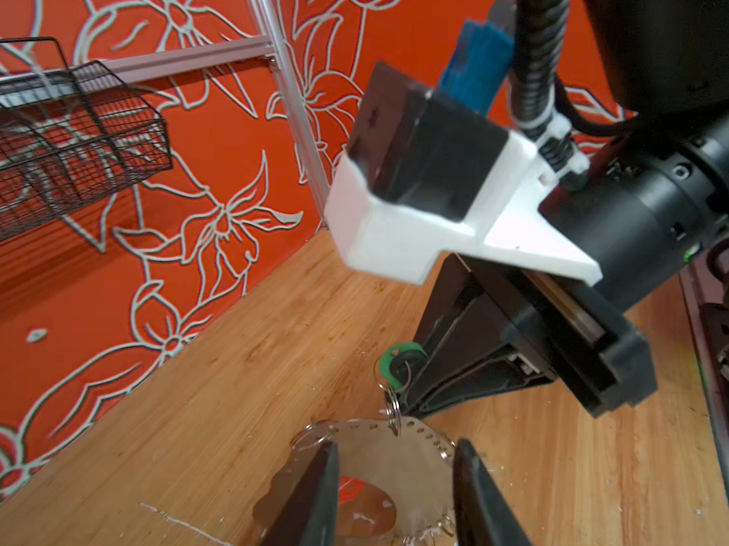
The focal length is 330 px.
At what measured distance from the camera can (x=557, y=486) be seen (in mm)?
278

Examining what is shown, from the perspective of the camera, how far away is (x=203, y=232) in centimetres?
66.0

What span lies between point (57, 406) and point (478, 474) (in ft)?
2.130

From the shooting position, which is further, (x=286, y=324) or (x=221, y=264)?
(x=221, y=264)

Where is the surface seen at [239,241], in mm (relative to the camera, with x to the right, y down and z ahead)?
(-262, -63, 727)

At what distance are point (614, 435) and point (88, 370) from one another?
2.284ft

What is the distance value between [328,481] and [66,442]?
0.635 metres

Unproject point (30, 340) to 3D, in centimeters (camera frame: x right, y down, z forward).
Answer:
(-44.7, 8.5, 48.3)

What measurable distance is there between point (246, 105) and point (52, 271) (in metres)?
0.433

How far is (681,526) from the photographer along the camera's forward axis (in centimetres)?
23.2

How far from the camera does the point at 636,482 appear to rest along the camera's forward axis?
26.2cm

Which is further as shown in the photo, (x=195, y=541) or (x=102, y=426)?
(x=102, y=426)

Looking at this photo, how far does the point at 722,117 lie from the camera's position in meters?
0.102

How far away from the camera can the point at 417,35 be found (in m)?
0.594

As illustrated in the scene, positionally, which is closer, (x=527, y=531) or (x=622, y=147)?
(x=622, y=147)

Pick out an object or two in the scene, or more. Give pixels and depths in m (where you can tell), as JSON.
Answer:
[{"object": "green key", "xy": [393, 365], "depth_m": 0.156}, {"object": "key ring", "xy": [394, 412]}]

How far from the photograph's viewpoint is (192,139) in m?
0.628

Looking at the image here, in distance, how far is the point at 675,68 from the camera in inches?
3.58
